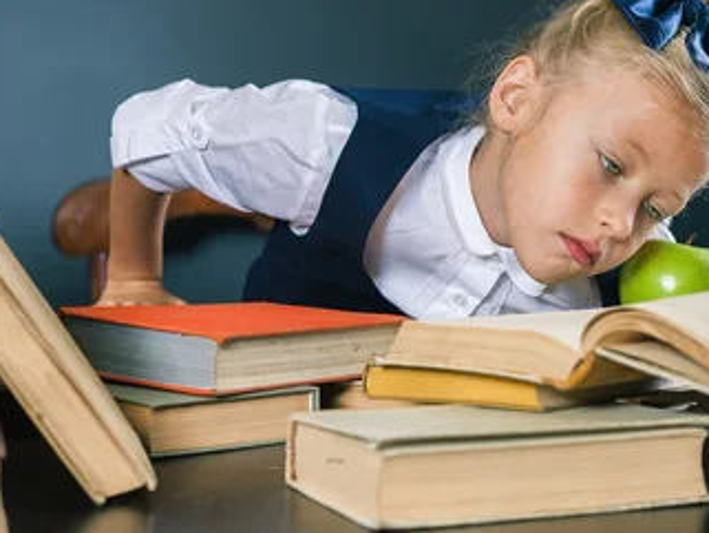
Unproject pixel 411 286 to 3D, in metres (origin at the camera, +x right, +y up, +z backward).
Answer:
(0.08, -0.03, -1.84)

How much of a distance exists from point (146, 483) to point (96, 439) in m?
0.04

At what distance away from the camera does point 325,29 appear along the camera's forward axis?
2.59 metres

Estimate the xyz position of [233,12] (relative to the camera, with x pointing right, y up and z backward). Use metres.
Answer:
(-0.22, 0.46, -2.54)

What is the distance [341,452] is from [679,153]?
935 mm

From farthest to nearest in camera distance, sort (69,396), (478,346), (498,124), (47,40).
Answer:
(47,40) > (498,124) > (478,346) > (69,396)

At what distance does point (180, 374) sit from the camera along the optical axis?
2.70 feet

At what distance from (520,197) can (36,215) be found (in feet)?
3.93

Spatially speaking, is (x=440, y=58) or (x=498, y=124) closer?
(x=498, y=124)

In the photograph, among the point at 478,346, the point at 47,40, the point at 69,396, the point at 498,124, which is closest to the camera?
the point at 69,396

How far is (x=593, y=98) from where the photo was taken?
160 centimetres

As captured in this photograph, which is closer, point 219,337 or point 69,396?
point 69,396

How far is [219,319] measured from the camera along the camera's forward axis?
35.2 inches

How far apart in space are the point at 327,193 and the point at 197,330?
95cm

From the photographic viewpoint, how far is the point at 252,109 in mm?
1854

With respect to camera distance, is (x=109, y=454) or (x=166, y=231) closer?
(x=109, y=454)

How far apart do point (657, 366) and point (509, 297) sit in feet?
3.76

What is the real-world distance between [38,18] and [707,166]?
54.4 inches

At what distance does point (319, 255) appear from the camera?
1.86 meters

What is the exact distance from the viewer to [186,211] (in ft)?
7.64

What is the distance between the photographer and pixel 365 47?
8.58ft

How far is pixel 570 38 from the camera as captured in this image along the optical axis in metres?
1.70

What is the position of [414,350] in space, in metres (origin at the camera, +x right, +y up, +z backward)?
(0.04, -0.05, -0.81)
